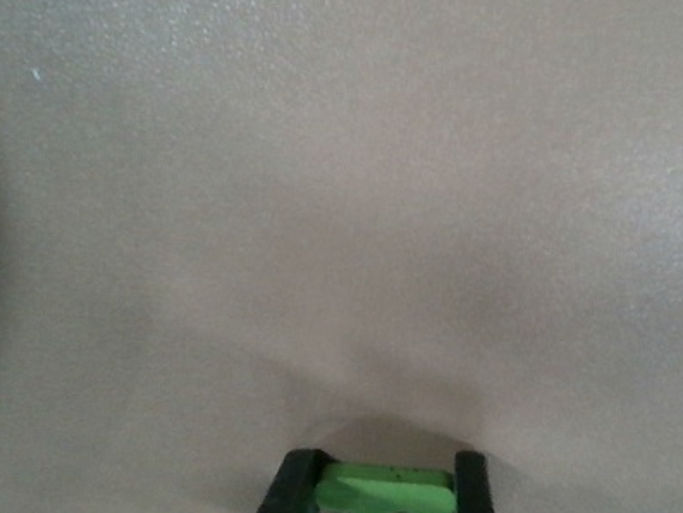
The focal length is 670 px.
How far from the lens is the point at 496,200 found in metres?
0.142

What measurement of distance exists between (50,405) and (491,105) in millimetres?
120

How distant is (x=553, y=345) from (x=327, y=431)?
0.183 feet

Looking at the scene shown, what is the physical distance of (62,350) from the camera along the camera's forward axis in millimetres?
158

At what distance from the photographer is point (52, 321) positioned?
0.157 m

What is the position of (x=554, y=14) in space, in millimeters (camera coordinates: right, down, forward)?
(44, -50, 134)

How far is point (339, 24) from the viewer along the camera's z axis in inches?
5.49

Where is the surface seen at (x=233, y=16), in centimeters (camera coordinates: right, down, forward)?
(-2.2, -4.9, 14.1)

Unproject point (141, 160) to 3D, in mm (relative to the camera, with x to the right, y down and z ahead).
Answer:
(-42, -20, 149)

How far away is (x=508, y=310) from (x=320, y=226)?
46 mm

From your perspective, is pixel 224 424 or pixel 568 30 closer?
pixel 568 30

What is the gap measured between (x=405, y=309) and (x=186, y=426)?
0.190 ft

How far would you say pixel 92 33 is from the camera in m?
0.145

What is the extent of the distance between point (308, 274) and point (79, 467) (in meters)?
0.072

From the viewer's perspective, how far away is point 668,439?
14.8 centimetres

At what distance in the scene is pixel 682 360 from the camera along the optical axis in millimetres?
144

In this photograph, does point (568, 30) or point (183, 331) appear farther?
point (183, 331)

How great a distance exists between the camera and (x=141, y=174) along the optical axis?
0.149 m

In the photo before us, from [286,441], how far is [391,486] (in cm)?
2.7

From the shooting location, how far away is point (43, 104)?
0.148 metres
